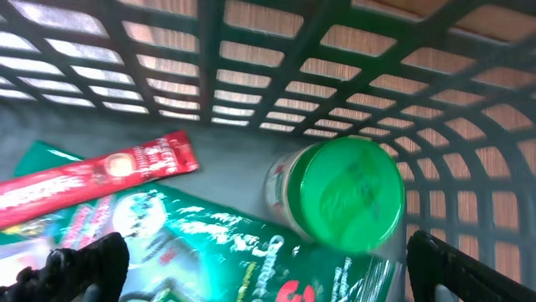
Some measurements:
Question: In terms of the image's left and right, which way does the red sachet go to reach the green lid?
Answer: Right.

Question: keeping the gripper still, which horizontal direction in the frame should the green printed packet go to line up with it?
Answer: Right.

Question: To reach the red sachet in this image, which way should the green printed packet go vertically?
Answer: Up.

